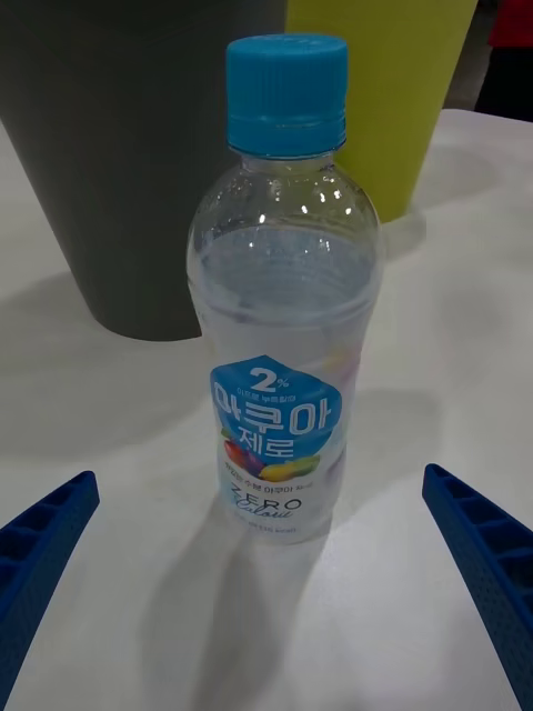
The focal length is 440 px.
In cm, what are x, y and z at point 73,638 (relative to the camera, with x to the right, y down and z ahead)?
(-8.9, 13.1, 20.2)

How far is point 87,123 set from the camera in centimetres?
22.7

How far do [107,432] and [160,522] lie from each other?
0.077 metres

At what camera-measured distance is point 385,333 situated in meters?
0.357

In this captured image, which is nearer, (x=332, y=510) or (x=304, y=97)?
(x=304, y=97)

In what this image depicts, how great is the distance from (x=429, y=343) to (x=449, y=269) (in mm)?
120

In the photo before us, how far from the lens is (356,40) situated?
366mm

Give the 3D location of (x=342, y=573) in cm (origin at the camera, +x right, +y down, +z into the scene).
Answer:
(4.0, 11.0, 22.1)

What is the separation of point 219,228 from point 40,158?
19.0cm

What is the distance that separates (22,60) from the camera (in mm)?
209

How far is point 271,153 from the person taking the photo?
0.109 meters

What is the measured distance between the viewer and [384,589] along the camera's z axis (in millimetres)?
216

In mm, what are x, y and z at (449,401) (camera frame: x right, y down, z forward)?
(129, 31, 304)

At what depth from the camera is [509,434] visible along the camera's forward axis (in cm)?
28.2

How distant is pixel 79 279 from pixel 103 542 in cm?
19.6

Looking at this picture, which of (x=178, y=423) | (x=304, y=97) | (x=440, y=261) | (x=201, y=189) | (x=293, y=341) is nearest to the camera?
(x=304, y=97)

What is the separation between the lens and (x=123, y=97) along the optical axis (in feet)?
0.710

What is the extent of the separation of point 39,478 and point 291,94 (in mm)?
254

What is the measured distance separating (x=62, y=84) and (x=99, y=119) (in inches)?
0.83

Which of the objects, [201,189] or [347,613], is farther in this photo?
[201,189]

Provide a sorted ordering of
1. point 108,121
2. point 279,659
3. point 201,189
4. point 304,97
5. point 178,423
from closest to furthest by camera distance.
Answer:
point 304,97 < point 279,659 < point 108,121 < point 201,189 < point 178,423

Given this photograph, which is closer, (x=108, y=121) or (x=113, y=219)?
(x=108, y=121)

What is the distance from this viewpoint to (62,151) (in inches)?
9.51
